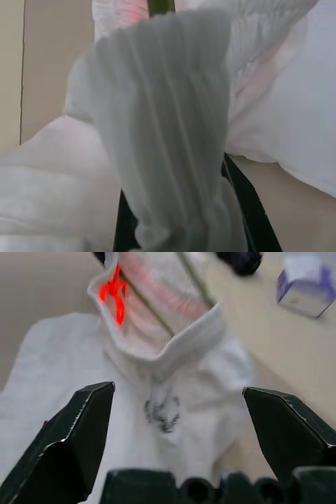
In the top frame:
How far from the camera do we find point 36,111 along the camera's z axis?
8.32 inches

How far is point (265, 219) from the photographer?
0.220 ft

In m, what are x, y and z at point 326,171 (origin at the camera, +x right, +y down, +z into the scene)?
(0.079, 0.023, 0.139)

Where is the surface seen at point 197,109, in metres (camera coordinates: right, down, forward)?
(0.007, -0.004, 0.066)

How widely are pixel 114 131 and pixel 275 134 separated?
92mm

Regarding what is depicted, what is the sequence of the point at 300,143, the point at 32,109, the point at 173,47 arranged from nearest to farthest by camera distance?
the point at 173,47 < the point at 300,143 < the point at 32,109

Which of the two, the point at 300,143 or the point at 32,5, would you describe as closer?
the point at 300,143

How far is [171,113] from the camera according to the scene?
0.210 ft

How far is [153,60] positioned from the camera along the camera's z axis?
6.3 centimetres

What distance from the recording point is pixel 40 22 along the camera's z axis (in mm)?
238

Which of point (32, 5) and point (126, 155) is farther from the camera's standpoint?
point (32, 5)

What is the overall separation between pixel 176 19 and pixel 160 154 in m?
0.033

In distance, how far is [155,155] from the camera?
64 millimetres

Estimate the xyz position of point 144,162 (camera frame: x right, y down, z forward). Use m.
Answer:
(-0.006, 0.009, 0.064)

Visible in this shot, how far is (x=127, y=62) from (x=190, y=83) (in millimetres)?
16

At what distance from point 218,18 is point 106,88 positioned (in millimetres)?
34

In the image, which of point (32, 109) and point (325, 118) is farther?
point (32, 109)

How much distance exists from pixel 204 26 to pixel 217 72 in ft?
0.040

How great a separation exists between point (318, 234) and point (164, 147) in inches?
4.70

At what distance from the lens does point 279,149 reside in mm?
132

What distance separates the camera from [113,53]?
0.214 ft

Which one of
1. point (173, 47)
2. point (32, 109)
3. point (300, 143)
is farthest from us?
point (32, 109)

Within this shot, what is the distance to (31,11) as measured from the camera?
24.6cm
